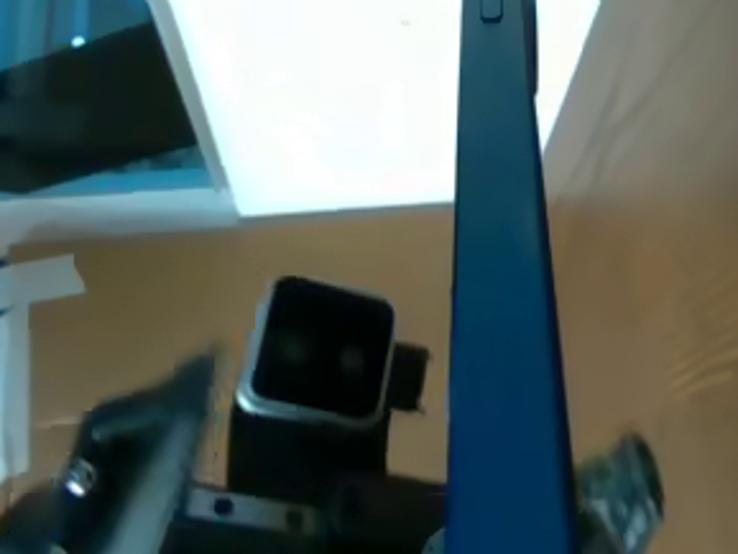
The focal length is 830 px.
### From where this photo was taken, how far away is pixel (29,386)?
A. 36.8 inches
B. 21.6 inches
A

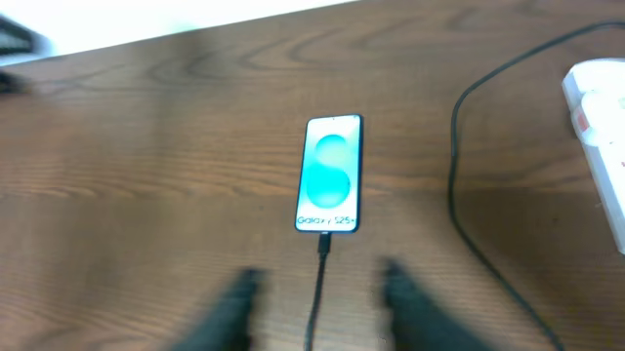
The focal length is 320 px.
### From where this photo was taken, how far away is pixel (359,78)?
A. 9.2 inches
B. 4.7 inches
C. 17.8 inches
C

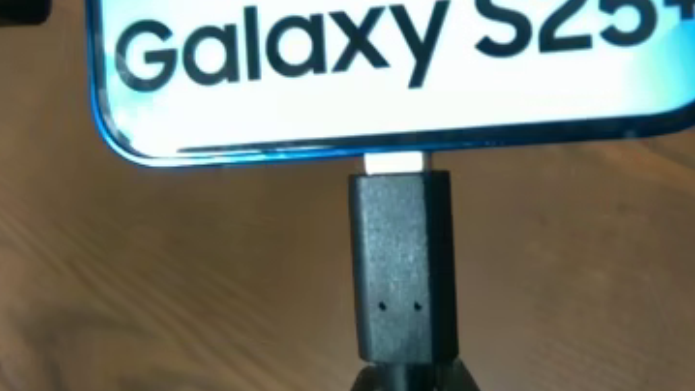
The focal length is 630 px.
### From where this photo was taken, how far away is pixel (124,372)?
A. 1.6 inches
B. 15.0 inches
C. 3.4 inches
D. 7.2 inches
B

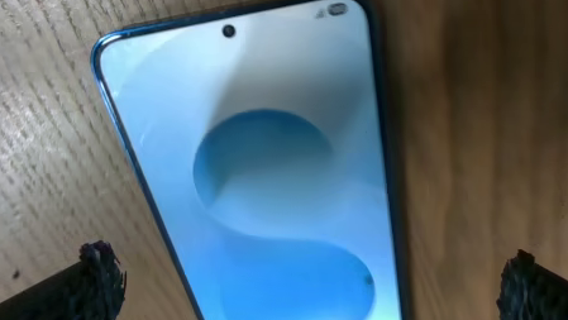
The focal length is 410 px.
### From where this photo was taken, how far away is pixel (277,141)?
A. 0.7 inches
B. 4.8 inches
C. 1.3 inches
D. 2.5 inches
B

